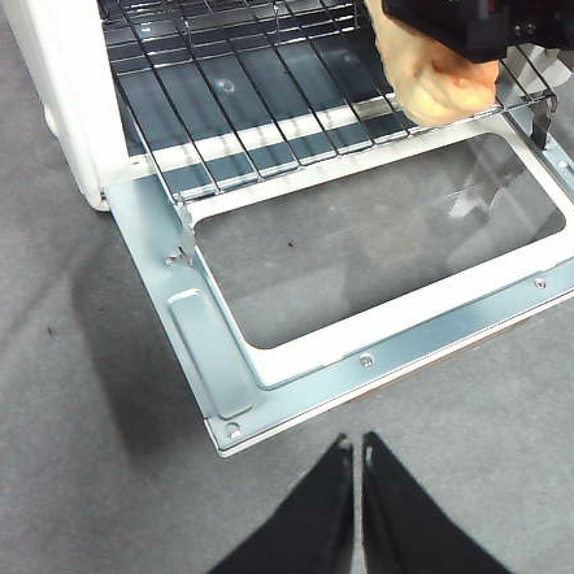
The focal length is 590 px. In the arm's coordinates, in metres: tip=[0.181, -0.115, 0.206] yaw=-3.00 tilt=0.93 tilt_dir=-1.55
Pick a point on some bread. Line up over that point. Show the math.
Bread: pixel (434, 82)
Going straight down, the gripper lands at: (297, 567)
Offset right in the image ≈ 0.043 m
Offset up in the image ≈ 0.190 m
Image right, in the arm's axes = (cos(yaw), sin(yaw)) = (cos(-3.00), sin(-3.00)) = (-0.990, -0.141)
Image up, in the arm's axes = (-sin(yaw), cos(yaw)) = (0.141, -0.990)
Move = offset right * image right + offset up * image up = 0.043 * (-0.990, -0.141) + 0.190 * (0.141, -0.990) = (-0.016, -0.194) m
Goal = tip + move = (0.181, -0.115) + (-0.016, -0.194) = (0.165, -0.309) m
Distance to move = sqrt((-0.016)^2 + (-0.194)^2) = 0.195 m
Lined up already (within 0.02 m)? 0.195 >= 0.02, so no
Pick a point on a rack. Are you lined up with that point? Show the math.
Rack: pixel (247, 88)
Going straight down, the gripper lands at: (297, 567)
Offset right in the image ≈ -0.053 m
Offset up in the image ≈ 0.290 m
Image right, in the arm's axes = (cos(yaw), sin(yaw)) = (cos(-3.00), sin(-3.00)) = (-0.990, -0.141)
Image up, in the arm's axes = (-sin(yaw), cos(yaw)) = (0.141, -0.990)
Move = offset right * image right + offset up * image up = -0.053 * (-0.990, -0.141) + 0.290 * (0.141, -0.990) = (0.093, -0.280) m
Goal = tip + move = (0.181, -0.115) + (0.093, -0.280) = (0.274, -0.395) m
Distance to move = sqrt(0.093^2 + (-0.280)^2) = 0.295 m
Lined up (within 0.02 m)? 0.295 >= 0.02, so no
